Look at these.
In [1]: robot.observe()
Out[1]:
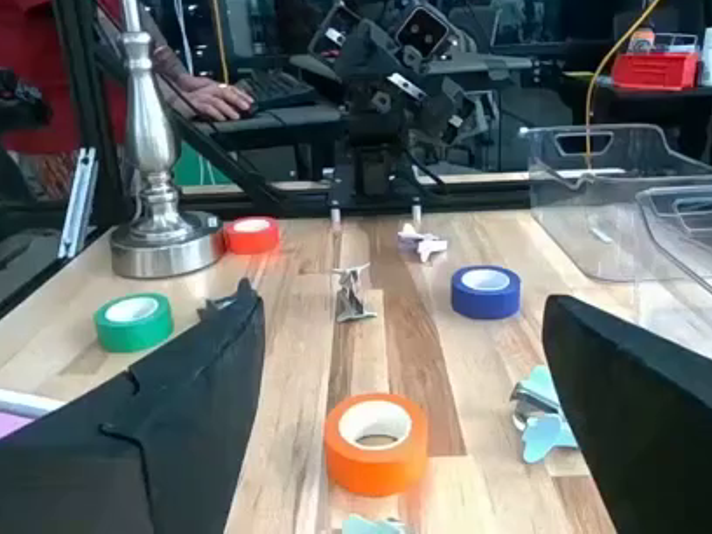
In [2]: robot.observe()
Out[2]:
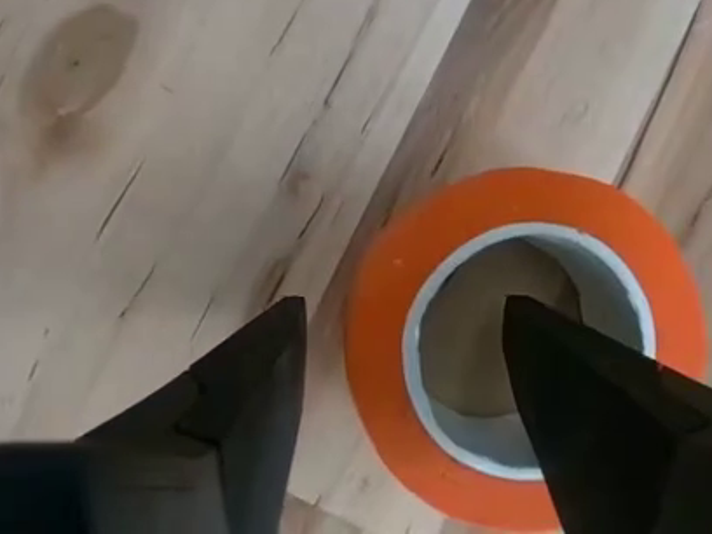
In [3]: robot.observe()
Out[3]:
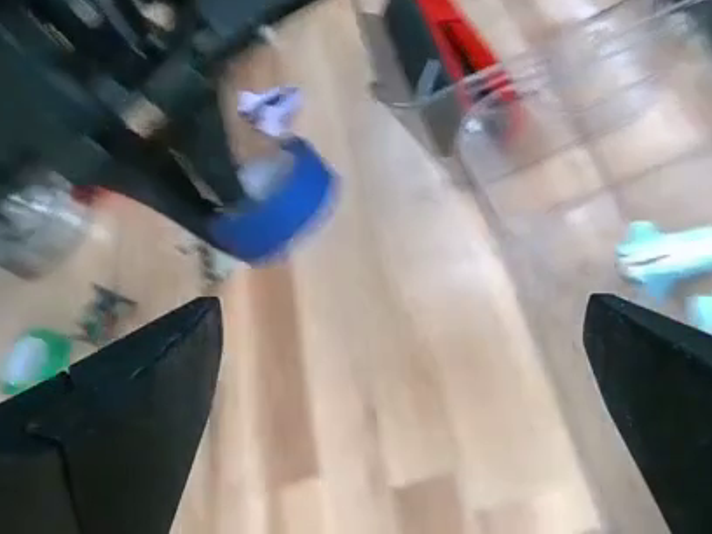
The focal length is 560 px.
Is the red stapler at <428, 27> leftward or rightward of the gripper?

Right

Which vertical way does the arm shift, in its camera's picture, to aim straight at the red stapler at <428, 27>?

Up

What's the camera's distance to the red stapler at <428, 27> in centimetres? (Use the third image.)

40.0cm

